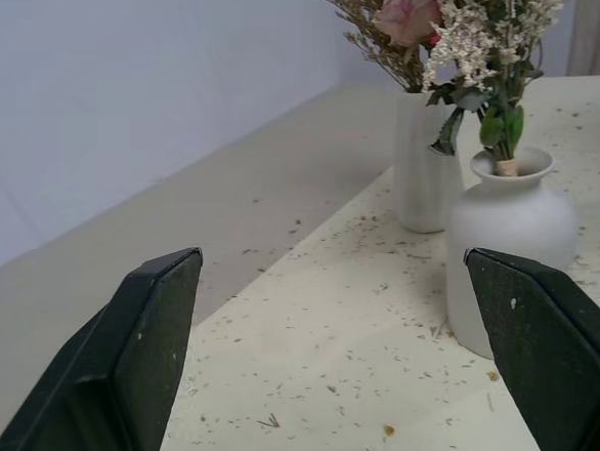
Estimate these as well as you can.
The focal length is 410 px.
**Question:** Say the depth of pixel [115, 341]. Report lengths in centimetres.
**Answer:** Around 6.2 cm.

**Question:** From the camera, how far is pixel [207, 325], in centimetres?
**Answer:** Its depth is about 37.1 cm.

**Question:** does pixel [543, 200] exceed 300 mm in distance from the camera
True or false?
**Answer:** false

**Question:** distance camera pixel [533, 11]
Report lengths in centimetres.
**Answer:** Roughly 20.6 cm from the viewpoint.

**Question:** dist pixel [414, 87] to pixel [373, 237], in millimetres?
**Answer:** The distance is about 155 mm.

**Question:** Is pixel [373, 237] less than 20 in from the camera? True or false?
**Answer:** true

